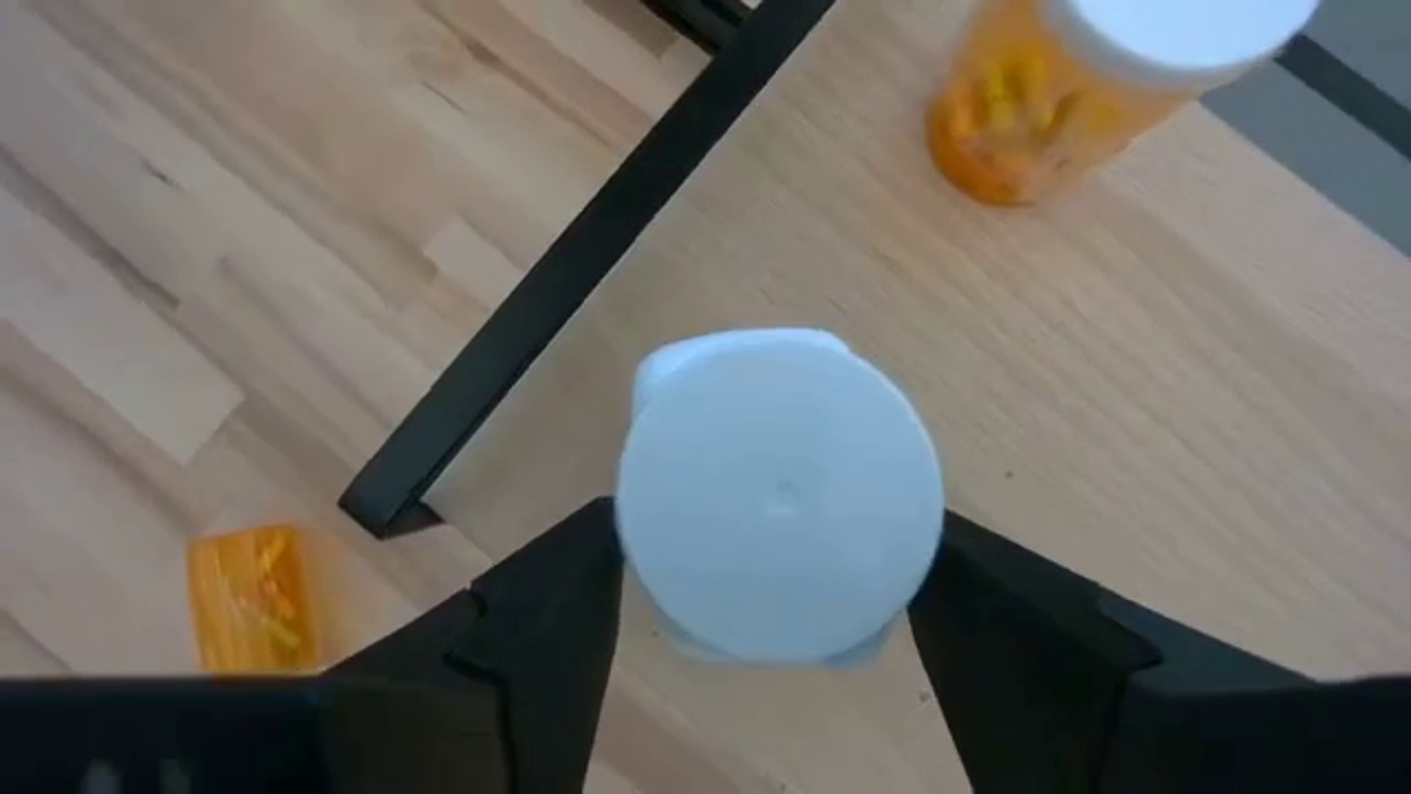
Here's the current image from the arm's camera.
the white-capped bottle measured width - 1.5 inches
